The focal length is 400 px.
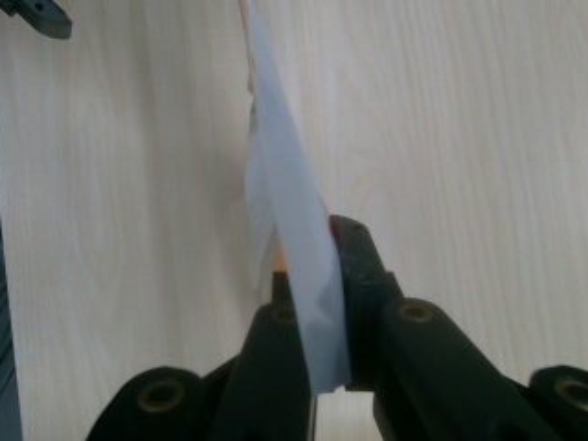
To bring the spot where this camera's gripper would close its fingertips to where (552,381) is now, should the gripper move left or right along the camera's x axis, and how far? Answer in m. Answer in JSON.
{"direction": "right", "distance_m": 0.029}

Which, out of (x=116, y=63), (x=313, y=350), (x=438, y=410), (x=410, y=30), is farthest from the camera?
(x=410, y=30)

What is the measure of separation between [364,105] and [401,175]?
0.189ft

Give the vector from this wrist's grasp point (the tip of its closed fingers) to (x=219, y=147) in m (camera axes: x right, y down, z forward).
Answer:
(-0.060, -0.057, 0.168)

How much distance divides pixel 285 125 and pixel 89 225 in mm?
233

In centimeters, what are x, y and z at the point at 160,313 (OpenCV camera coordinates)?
(-9.2, 6.4, 27.4)

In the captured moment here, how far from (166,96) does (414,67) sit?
0.594 ft

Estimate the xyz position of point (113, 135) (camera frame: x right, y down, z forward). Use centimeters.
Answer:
(-12.5, -5.9, 27.4)

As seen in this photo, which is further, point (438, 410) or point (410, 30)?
point (410, 30)

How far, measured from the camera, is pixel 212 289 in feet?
0.912

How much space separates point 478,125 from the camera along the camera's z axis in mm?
299

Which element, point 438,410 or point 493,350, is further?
point 493,350

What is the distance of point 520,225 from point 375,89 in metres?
0.149

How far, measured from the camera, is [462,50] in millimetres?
298

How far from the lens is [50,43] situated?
0.889 ft

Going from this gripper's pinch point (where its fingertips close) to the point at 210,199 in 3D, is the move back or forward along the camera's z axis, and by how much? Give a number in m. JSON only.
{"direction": "forward", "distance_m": 0.167}

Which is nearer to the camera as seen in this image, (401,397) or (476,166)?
(401,397)

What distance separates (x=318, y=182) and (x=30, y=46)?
0.219m

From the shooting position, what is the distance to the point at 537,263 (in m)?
0.301

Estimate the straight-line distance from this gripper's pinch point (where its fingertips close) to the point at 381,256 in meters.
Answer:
0.186

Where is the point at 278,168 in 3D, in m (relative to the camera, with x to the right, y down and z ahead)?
(-0.003, -0.011, 0.083)

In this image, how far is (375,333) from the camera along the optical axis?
0.249 ft

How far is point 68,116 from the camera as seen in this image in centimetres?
27.1

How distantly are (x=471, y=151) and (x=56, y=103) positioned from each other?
0.976 feet

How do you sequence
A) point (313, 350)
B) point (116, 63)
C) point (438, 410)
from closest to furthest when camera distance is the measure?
point (438, 410) → point (313, 350) → point (116, 63)

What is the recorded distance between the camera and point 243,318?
27.9 cm

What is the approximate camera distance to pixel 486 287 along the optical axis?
0.297 m
